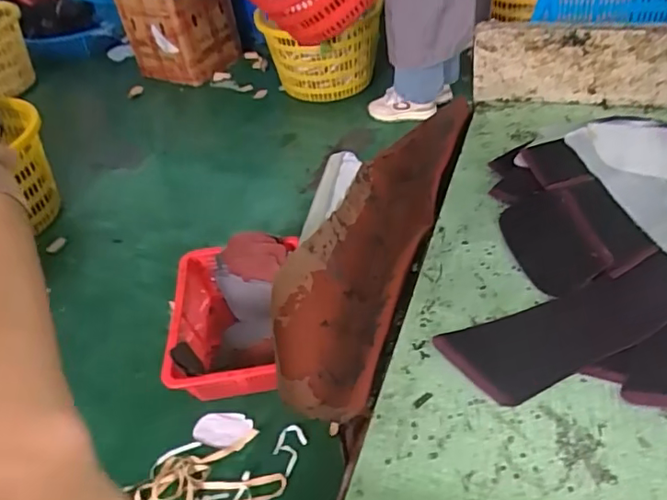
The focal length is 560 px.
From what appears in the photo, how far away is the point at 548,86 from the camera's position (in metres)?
0.515

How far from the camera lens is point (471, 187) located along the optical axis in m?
0.437

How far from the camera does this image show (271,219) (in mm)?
1725

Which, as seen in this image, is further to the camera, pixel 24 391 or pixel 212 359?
pixel 212 359

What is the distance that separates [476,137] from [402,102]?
1.572 meters

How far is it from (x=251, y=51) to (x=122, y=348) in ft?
5.685

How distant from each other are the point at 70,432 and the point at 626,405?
26.0cm

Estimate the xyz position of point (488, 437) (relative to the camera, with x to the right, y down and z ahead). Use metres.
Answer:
(0.079, 0.096, 0.278)

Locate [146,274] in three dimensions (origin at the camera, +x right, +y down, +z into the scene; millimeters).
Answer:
(-513, 68, 1584)

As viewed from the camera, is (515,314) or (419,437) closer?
(419,437)

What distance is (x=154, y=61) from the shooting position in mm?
2545

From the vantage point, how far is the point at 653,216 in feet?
1.145

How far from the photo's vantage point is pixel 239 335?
1345 millimetres

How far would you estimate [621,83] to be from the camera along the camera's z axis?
48.9 cm

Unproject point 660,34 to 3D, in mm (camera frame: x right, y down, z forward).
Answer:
(278, -184, 453)

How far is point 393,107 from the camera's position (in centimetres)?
203.0

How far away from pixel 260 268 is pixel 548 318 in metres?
1.097

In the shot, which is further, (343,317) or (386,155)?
(386,155)

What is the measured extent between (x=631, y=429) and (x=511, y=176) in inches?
8.29

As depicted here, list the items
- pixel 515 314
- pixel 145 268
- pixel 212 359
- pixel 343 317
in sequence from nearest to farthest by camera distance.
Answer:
pixel 515 314, pixel 343 317, pixel 212 359, pixel 145 268

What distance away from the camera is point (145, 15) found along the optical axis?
2390 mm

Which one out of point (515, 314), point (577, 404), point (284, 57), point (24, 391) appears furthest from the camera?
point (284, 57)

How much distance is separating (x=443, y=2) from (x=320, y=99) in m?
0.642
